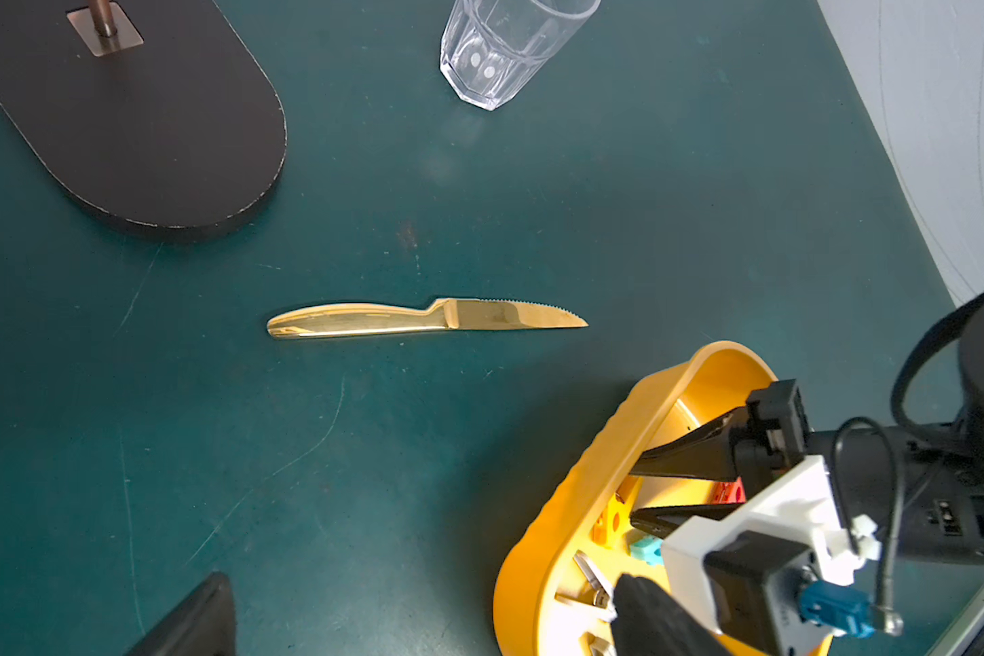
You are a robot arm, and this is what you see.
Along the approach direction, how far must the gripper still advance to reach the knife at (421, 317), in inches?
Approximately 7.7 inches.
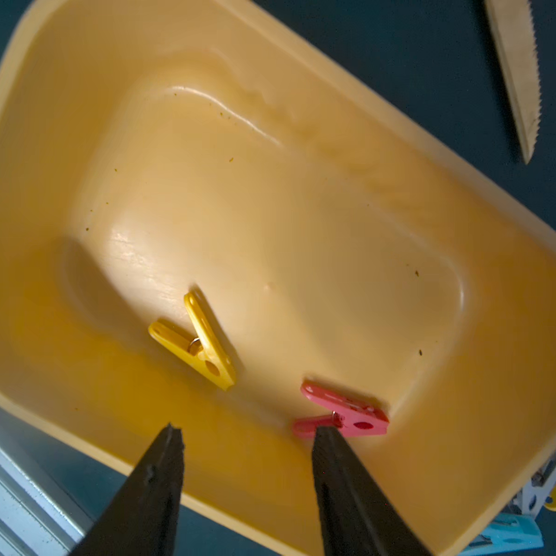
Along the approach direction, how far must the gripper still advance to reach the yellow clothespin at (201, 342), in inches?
Approximately 3.2 inches.
